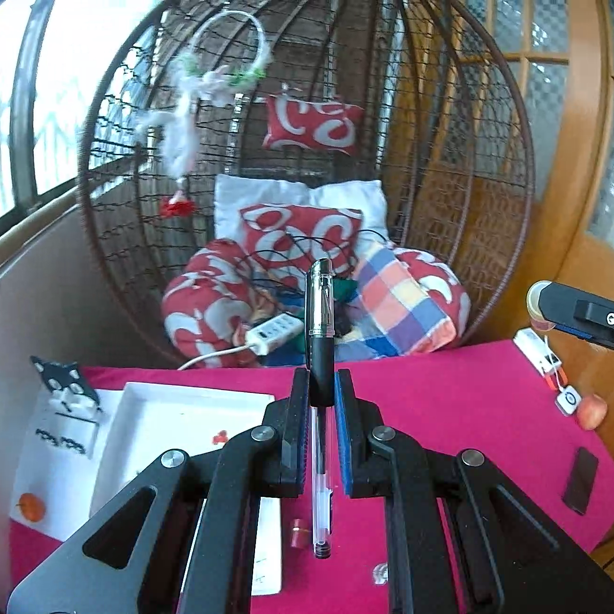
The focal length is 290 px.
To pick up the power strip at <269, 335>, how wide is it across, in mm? ~59 mm
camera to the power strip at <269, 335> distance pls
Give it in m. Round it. ~0.55 m
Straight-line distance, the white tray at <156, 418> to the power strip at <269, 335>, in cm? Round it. ~26 cm
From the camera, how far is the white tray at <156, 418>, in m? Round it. ~0.39 m
